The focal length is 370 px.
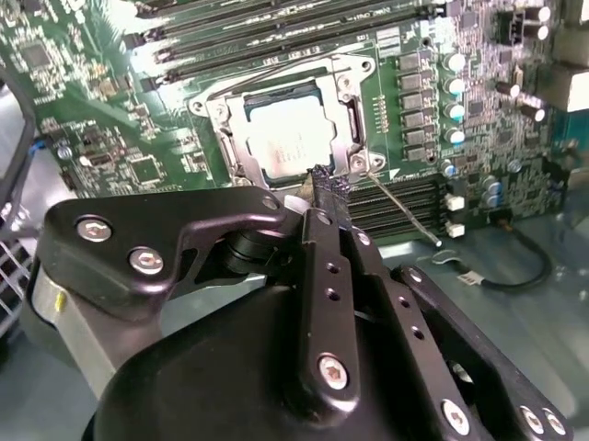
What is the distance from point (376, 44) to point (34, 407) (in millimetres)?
275

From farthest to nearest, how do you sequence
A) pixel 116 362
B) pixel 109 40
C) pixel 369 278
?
pixel 109 40, pixel 369 278, pixel 116 362

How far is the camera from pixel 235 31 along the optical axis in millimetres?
181

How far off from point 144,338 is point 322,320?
0.112 ft

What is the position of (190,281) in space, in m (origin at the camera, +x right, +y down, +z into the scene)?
(-0.027, 0.017, 0.096)

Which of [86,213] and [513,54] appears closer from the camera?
[86,213]

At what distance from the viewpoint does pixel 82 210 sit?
7.4cm

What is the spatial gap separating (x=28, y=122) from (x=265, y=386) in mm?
203

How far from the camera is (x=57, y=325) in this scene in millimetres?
73

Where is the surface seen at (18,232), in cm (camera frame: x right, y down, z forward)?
(-19.0, 1.0, 25.1)

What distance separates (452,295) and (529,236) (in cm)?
6.8

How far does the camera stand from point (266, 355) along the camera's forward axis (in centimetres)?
6.8

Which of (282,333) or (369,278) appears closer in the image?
(282,333)

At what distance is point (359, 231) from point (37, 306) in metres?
0.095

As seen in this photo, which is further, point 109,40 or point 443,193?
point 443,193

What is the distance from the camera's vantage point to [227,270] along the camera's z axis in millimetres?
108

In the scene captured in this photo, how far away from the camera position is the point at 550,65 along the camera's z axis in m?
0.187

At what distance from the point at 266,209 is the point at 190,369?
5.7 cm

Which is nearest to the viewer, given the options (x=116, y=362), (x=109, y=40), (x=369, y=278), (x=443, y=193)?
(x=116, y=362)

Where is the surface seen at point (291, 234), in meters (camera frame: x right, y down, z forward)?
(-0.001, 0.005, 0.114)

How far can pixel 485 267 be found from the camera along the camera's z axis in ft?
0.710

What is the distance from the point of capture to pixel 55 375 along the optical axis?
0.222 meters

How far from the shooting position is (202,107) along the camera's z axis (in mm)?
203
